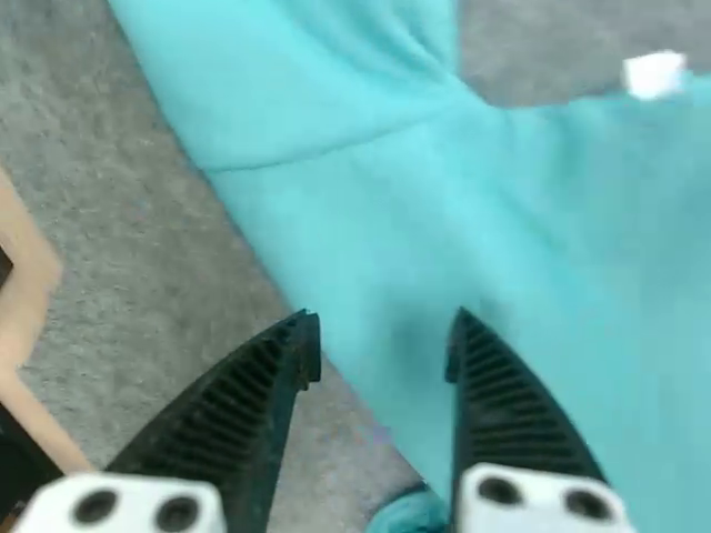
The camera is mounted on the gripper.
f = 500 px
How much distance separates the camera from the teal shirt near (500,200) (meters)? 0.165 m.
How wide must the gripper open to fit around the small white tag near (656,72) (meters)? 0.018 m.
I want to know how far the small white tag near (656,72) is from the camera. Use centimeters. 14.5 cm.
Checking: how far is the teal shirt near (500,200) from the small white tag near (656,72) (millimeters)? 55 mm.
